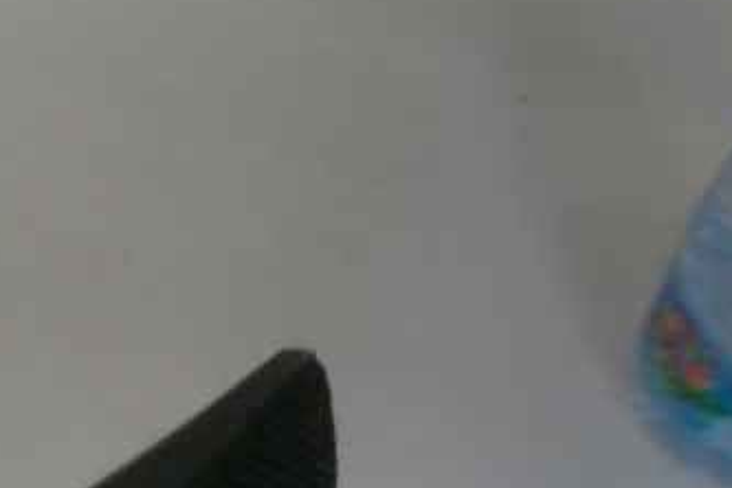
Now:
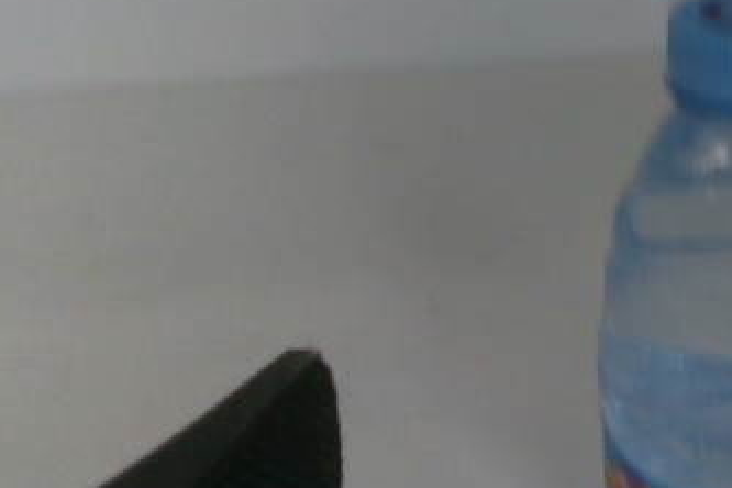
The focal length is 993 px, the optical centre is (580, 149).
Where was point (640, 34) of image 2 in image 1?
out of view
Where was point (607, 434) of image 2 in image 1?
[675, 273]
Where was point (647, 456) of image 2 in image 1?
[705, 309]
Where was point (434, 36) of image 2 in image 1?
out of view
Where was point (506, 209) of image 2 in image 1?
[609, 31]
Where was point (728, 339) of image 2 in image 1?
out of view
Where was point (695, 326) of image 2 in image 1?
out of view
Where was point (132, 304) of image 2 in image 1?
out of view
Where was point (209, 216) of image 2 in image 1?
out of view
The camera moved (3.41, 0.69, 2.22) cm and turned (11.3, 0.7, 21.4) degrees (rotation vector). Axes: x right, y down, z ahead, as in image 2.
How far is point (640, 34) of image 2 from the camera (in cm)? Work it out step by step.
Match in image 1: out of view, so can't triangulate
Depth by eye ≈ 55.6 cm
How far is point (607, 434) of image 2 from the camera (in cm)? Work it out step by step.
Match in image 1: (675, 273)
Lens distortion: small
Corrected for the turn = (675, 273) rotated by (-11.3, -0.7, -21.4) degrees = (744, 431)
Parallax in x = 744 − 607 = 137 px
Pixels from centre = 744 − 580 = 164 px
Depth = (focal length × move right − pixels from centre × move ahead) ÷ parallax = (993 × 3.41 − 164 × 2.22) ÷ 137 = (3386.13 − 364.08) ÷ 137 = 3022.05 ÷ 137 = 22.1 cm
